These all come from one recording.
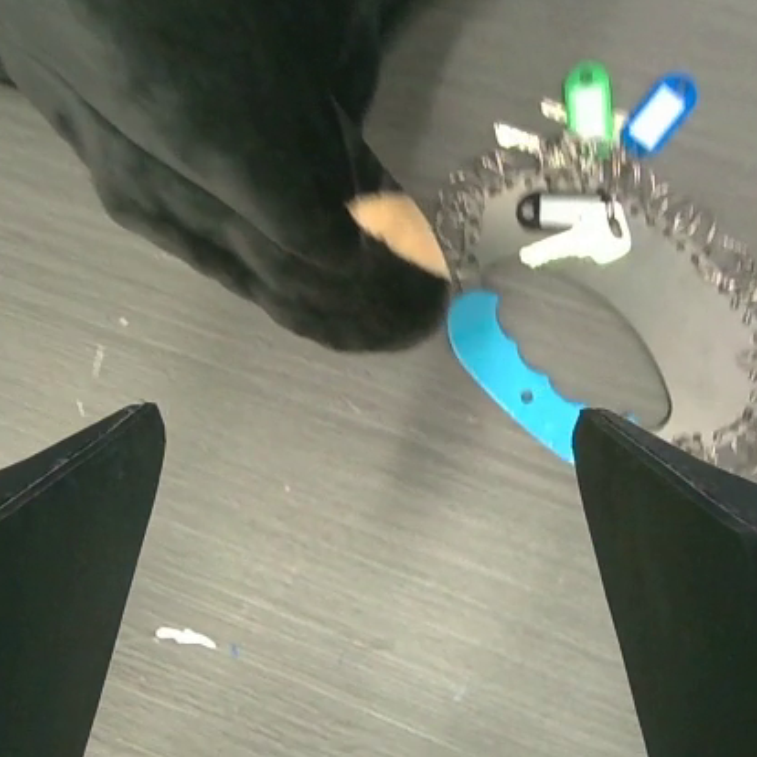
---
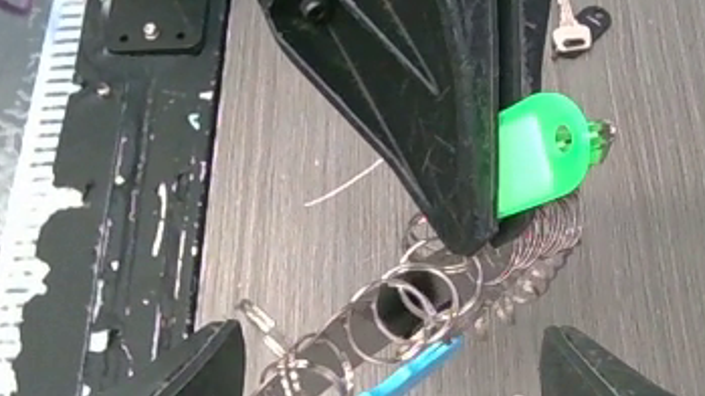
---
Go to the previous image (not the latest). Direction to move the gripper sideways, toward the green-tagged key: right.
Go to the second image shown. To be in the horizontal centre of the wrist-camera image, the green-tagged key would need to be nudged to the left.
